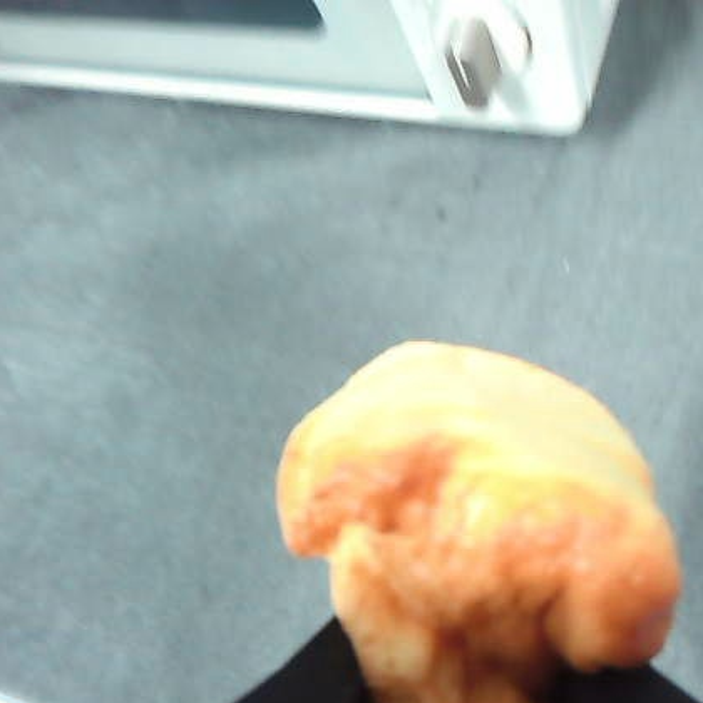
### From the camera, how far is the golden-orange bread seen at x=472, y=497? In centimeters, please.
7.9 centimeters

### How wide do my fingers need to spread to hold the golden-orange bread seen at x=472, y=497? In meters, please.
0.041 meters

